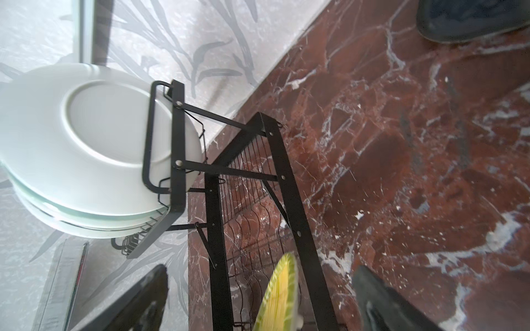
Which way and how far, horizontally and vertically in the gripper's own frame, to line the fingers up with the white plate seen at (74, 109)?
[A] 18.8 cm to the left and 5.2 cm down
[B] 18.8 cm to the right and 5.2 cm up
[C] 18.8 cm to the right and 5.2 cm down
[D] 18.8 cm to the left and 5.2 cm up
[D]
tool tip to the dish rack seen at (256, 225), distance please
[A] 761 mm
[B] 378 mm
[B]
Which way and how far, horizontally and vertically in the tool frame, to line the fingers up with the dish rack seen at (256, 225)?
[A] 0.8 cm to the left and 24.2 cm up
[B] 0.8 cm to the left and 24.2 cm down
[B]
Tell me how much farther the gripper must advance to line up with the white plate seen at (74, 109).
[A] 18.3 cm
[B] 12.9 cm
[B]
